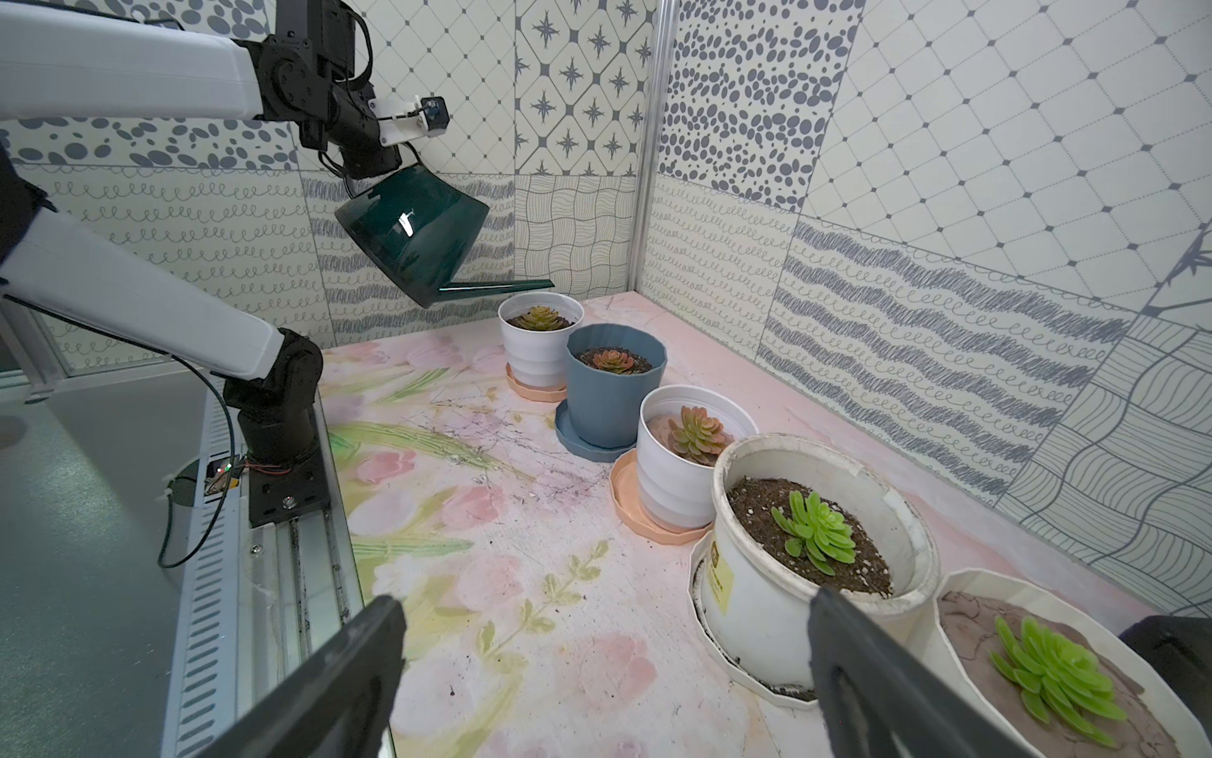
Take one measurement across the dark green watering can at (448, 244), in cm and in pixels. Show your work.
True size ≈ 16.5 cm
Endpoints: (399, 287), (488, 210)
Apparent size = √((488 - 399)² + (287 - 210)²) = 118 px
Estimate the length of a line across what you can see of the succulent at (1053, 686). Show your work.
True size ≈ 5.4 cm
Endpoints: (1036, 718), (1078, 643)
Apparent size = √((1078 - 1036)² + (718 - 643)²) = 86 px
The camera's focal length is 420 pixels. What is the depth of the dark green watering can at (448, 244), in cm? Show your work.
Distance = focal length · true size / apparent size = 420 · 16.5 / 118 = 58.7 cm
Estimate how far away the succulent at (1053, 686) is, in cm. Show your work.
Distance = focal length · true size / apparent size = 420 · 5.4 / 86 = 26.4 cm
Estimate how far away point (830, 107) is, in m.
0.66
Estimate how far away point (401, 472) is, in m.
0.52
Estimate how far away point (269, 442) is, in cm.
46.7
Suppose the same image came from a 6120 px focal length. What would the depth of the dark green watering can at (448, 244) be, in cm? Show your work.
Distance = focal length · true size / apparent size = 6120 · 16.5 / 118 = 855.8 cm
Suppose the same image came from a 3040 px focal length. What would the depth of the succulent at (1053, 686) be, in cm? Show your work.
Distance = focal length · true size / apparent size = 3040 · 5.4 / 86 = 190.9 cm
